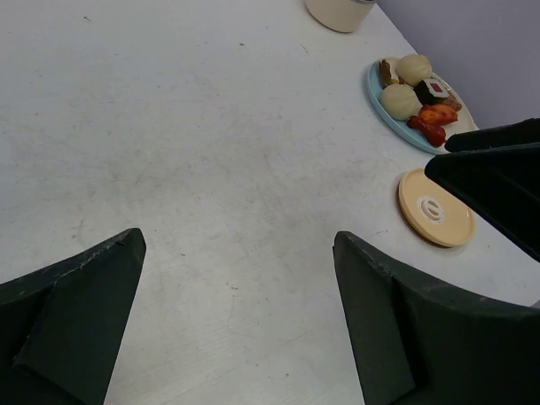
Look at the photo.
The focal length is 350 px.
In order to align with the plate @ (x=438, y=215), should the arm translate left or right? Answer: Right.
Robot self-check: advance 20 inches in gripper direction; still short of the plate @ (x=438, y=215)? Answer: No.
